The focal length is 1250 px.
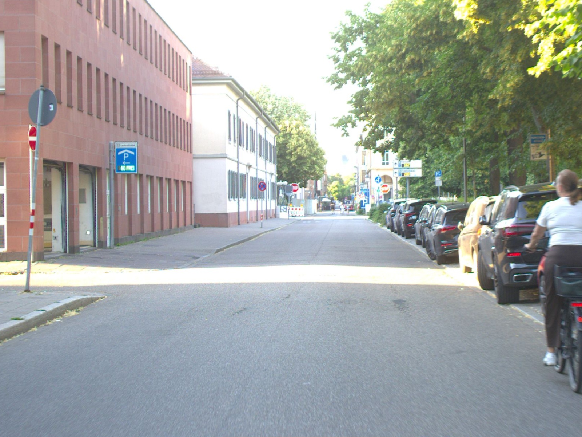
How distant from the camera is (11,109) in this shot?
29.9m

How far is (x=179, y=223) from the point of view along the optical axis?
184ft

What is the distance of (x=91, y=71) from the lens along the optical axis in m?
35.8

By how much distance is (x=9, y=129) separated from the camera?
29.9 meters

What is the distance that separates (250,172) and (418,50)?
158 feet

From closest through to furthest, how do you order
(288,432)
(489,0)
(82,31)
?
(288,432) < (489,0) < (82,31)

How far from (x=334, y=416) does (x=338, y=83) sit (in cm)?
4078

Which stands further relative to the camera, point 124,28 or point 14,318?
point 124,28

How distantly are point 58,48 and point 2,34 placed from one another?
5.69ft

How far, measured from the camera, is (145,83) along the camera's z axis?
45.8 meters

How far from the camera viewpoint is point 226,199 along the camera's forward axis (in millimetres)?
70603

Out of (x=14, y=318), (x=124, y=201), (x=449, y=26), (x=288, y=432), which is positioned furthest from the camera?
(x=124, y=201)

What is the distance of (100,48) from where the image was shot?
36841 millimetres

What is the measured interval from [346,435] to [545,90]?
24720mm

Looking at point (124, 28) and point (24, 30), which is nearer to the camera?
point (24, 30)

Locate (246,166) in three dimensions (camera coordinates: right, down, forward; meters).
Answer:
(-2.70, -3.16, 76.18)

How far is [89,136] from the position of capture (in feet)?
115

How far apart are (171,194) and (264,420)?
149 feet

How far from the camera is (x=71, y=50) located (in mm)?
32851

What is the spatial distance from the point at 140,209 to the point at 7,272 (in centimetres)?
1675

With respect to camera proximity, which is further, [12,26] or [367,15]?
[367,15]

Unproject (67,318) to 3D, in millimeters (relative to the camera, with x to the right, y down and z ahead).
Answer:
(-3056, 1348, 17053)

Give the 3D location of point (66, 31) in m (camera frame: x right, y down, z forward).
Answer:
(-5.76, -4.75, 32.02)
